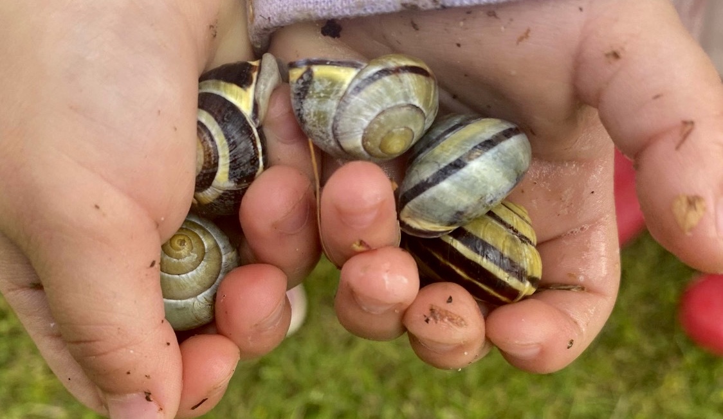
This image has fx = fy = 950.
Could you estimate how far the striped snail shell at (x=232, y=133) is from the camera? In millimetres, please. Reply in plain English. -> Looking through the camera, the striped snail shell at (x=232, y=133) is about 136 millimetres away.
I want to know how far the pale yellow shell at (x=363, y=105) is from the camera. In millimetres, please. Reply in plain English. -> In camera coordinates, the pale yellow shell at (x=363, y=105) has a depth of 130 millimetres.
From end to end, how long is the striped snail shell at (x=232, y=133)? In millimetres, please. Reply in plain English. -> Measured end to end, the striped snail shell at (x=232, y=133) is approximately 23 millimetres.
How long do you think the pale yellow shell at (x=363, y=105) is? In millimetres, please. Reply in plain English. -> Tip to tip, the pale yellow shell at (x=363, y=105) measures about 20 millimetres.
